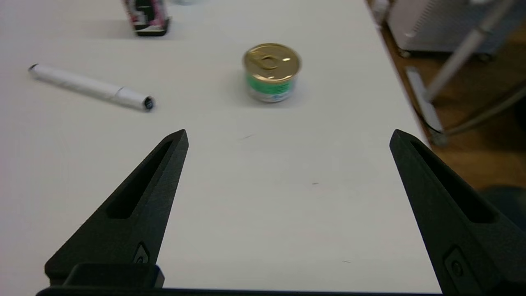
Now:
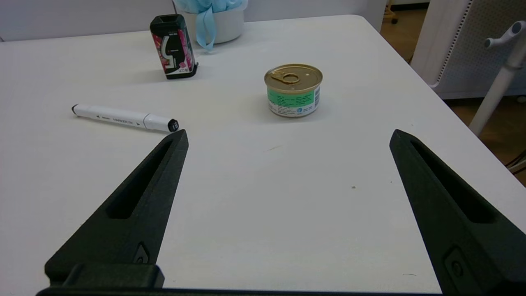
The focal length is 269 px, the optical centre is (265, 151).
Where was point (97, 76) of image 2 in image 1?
[50, 20]
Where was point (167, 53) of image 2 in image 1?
[136, 8]
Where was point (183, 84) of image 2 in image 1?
[154, 45]
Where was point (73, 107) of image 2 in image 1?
[32, 68]
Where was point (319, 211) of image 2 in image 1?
[285, 205]
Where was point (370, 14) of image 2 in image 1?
out of view
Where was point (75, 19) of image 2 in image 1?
out of view
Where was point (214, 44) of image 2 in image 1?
out of view
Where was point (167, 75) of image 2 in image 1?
[136, 31]
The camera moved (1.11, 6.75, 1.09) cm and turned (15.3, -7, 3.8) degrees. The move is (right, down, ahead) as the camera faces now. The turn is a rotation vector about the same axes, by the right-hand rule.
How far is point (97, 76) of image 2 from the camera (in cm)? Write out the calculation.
In image 1: (50, 20)
Lens distortion: small
Corrected for the turn = (50, 20) rotated by (-15.3, 7, -3.8) degrees = (108, 118)
Disparity in y = 118 - 76 = 42 px
Pixels from centre = 118 - 151 = -33 px
Depth = (focal length · move down - pixels from centre · move ahead) / disparity = (269 · 6.75 - (-33) · 1.09) / 42 = (1815.75 - (-35.97)) / 42 = 1851.72 / 42 = 44.1 cm
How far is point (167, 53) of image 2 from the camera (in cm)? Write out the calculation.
In image 1: (136, 8)
Lens distortion: small
Corrected for the turn = (136, 8) rotated by (-15.3, 7, -3.8) degrees = (178, 101)
Disparity in y = 101 - 53 = 48 px
Pixels from centre = 101 - 151 = -50 px
Depth = (focal length · move down - pixels from centre · move ahead) / disparity = (269 · 6.75 - (-50) · 1.09) / 48 = (1815.75 - (-54.5)) / 48 = 1870.25 / 48 = 39.0 cm
